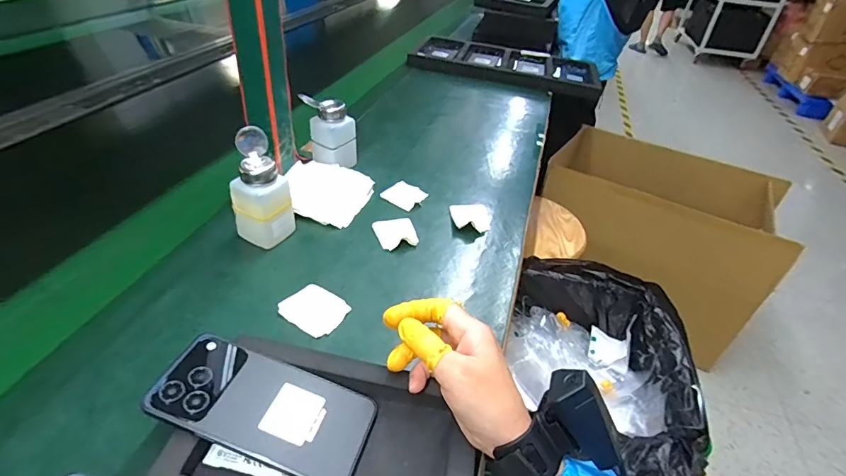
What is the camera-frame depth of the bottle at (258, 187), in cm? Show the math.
Edges: (248, 125), (271, 249)
Actual size across the line of sight: about 14.6 cm
Apparent size = sqrt((271 - 248)^2 + (249 - 125)^2) = 126 px
Focal length: about 440 px
Distance from the camera = focal length * actual size / apparent size = 440 * 14.6 / 126 = 51.0 cm
